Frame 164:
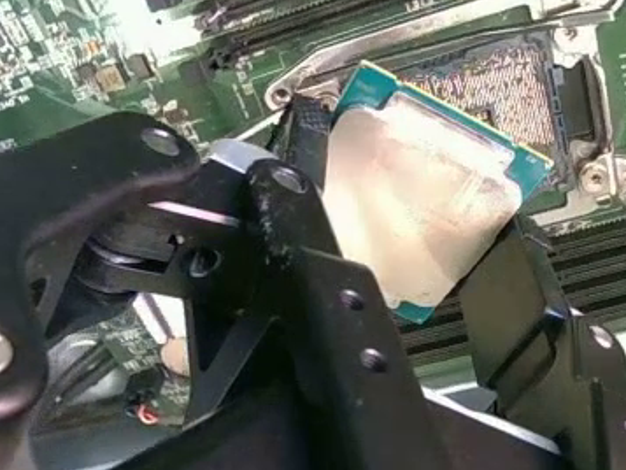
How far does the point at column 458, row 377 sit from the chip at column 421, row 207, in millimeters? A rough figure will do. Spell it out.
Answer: one hundred twenty-nine millimetres
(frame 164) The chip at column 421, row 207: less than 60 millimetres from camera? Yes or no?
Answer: no
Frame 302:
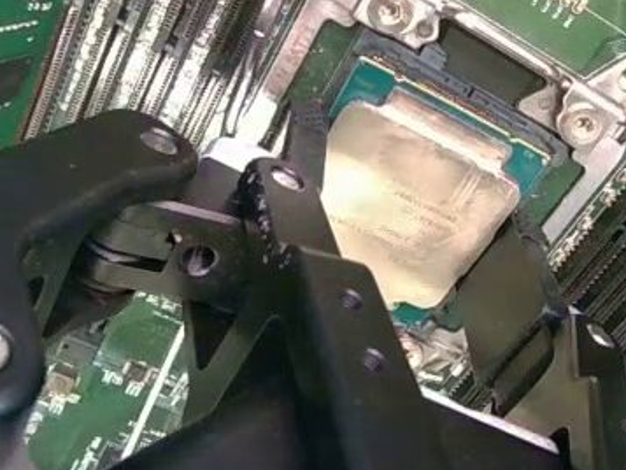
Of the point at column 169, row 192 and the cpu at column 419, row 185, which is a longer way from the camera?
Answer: the cpu at column 419, row 185
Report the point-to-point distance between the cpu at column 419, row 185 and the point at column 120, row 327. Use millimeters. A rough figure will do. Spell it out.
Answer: eighty-seven millimetres
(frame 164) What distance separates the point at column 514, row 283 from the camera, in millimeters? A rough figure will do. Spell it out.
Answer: one hundred thirty-three millimetres
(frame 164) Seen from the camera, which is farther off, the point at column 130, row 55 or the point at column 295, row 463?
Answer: the point at column 130, row 55
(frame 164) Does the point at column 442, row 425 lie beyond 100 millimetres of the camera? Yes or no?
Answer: no
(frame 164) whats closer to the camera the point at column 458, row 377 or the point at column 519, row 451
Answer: the point at column 519, row 451
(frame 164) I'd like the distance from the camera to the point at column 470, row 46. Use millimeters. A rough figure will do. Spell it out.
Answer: one hundred eighty-eight millimetres
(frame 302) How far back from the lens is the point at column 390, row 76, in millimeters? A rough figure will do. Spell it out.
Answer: one hundred thirty-two millimetres
